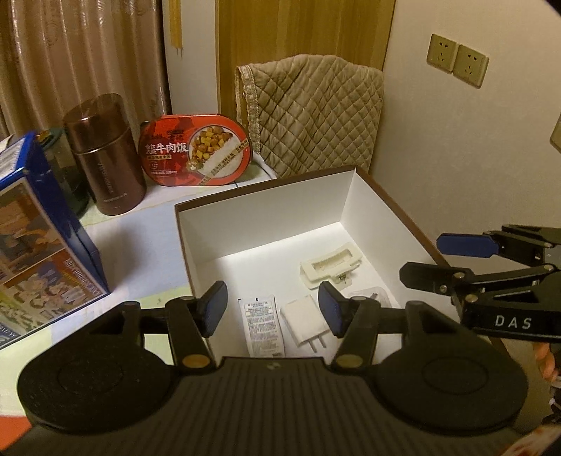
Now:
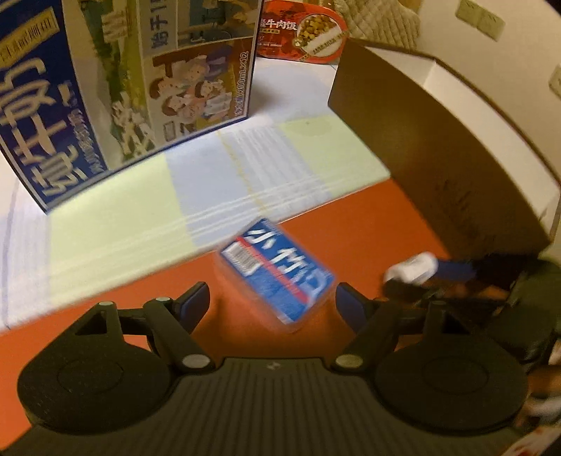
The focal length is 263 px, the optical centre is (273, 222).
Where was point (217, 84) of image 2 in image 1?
[61, 285]
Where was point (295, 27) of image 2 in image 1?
[186, 148]
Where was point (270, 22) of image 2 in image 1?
[160, 147]
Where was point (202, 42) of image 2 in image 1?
[26, 267]
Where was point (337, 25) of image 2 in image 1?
[233, 136]
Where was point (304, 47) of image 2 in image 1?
[200, 170]
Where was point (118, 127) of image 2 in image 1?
[11, 318]
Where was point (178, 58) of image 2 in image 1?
[19, 280]
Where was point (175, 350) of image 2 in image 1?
on the gripper
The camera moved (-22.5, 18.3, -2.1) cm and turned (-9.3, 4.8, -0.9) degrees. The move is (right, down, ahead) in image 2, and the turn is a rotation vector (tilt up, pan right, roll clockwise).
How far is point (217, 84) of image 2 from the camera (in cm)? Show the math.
In image 1: (61, 285)
Lens distortion: too large to triangulate
Estimated depth ≈ 24.8 cm
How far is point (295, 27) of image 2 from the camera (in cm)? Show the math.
In image 1: (186, 148)
Lens distortion: too large to triangulate
Estimated depth ≈ 40.5 cm
